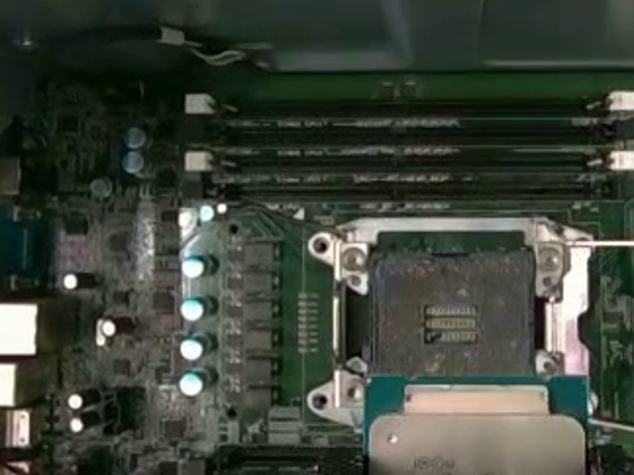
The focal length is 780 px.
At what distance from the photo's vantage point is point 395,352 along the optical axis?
278 millimetres

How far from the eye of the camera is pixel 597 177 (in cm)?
26.7

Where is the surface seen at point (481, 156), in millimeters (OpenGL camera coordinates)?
(59, 29, -275)

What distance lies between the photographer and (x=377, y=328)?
28.0 cm

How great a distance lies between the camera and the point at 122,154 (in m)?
0.298

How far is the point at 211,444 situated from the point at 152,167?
0.103 meters

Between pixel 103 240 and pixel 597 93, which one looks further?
pixel 103 240

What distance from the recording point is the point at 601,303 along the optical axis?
270mm

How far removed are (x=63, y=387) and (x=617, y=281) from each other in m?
0.204

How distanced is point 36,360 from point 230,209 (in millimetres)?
83

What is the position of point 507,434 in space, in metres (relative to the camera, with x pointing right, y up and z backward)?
(0.037, -0.039, -0.151)

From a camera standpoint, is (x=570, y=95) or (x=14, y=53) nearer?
(x=14, y=53)

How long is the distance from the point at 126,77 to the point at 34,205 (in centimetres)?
5.8

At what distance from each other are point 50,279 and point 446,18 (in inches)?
6.95

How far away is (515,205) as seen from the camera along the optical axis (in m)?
0.274

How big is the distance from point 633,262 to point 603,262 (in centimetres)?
1.1

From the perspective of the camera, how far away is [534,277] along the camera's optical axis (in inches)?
10.57

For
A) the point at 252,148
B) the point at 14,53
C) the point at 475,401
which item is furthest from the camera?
the point at 252,148

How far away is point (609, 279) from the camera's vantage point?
270 millimetres

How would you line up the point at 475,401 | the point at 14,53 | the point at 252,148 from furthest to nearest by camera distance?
the point at 252,148 → the point at 14,53 → the point at 475,401

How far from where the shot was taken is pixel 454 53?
0.833 feet

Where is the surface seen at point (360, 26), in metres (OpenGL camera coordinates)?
(0.013, 0.062, -0.226)

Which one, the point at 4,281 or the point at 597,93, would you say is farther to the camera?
the point at 4,281
